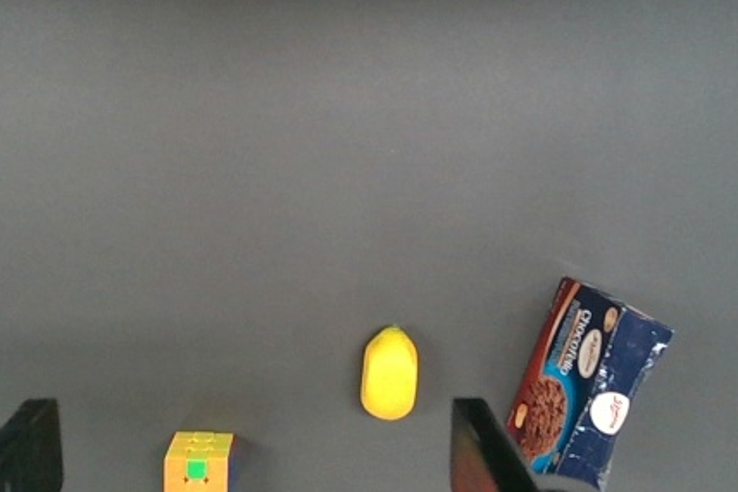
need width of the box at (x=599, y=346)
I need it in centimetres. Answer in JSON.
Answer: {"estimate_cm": 8.8}
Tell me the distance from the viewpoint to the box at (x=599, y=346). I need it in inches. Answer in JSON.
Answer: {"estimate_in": 21.0}
